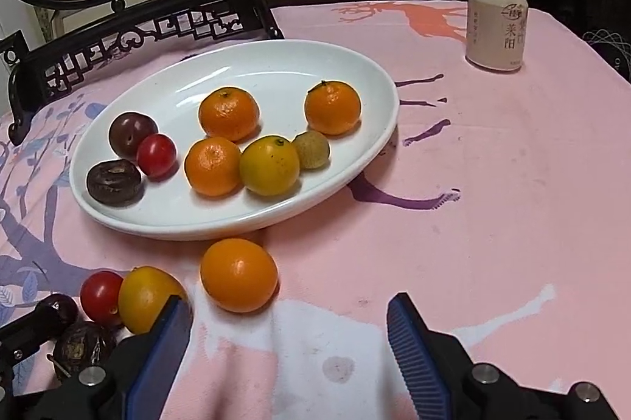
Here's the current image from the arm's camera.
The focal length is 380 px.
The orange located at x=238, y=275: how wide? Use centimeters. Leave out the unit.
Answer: 4.0
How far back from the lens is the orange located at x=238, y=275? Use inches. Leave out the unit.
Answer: 6.7
